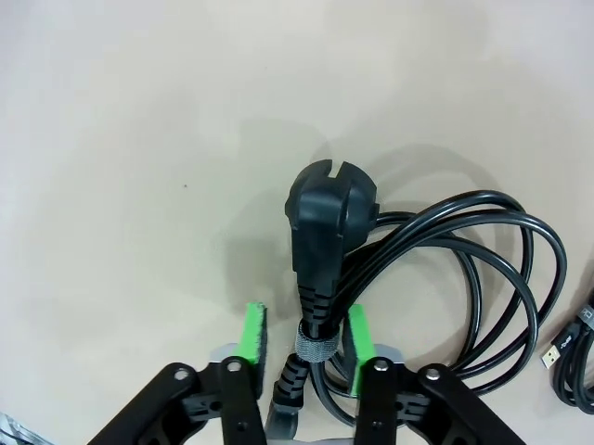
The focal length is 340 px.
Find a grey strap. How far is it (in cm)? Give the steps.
Pixel: (314, 351)
Opposite edges: (295, 340), (336, 349)
Apparent span = sqrt((336 - 295)^2 + (349 - 340)^2) = 42 px
True span: about 1.9 cm
Distance = focal length * true span / apparent span = 340 * 1.9 / 42 = 15.4 cm
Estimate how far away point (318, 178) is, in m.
0.11
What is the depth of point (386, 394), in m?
0.09
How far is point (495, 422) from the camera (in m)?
0.07
